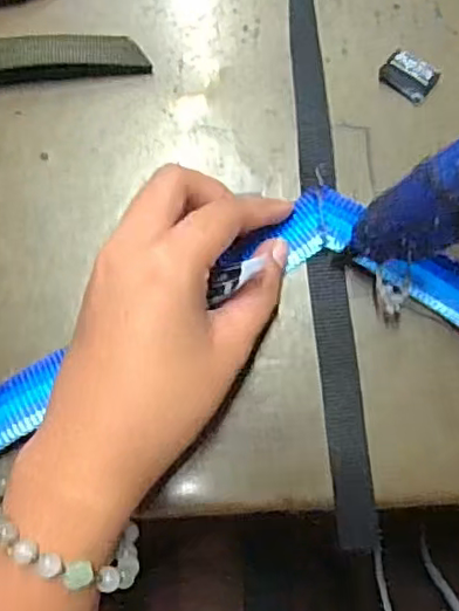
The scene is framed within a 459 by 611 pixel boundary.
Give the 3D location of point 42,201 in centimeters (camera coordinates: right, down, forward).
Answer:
(-8.4, -4.7, 30.2)

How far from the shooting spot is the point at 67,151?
1.007 feet

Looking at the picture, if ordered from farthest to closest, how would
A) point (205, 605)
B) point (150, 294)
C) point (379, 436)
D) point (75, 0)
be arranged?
point (205, 605)
point (75, 0)
point (379, 436)
point (150, 294)

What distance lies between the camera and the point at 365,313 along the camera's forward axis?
296 millimetres

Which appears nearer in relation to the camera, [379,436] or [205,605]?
[379,436]

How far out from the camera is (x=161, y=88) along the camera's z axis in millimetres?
312

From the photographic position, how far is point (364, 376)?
0.953ft

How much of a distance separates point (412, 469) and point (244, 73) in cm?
19.3

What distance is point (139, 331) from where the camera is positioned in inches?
9.24

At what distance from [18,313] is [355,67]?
0.629ft

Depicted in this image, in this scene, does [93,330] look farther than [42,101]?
No

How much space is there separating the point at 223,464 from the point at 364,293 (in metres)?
0.10

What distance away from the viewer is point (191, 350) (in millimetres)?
243

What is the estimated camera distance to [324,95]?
0.31 meters

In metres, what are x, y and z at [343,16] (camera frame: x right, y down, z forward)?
(0.055, -0.140, 0.319)

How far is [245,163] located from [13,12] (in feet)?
0.43

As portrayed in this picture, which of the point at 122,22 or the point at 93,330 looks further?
the point at 122,22

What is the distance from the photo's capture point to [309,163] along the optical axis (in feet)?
1.00

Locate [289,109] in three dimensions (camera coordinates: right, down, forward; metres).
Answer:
(0.028, -0.091, 0.308)

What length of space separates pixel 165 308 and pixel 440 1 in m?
0.21

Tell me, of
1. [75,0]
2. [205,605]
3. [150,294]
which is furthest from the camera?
[205,605]

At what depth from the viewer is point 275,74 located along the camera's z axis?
1.024 ft

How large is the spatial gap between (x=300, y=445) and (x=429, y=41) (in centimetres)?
19.9
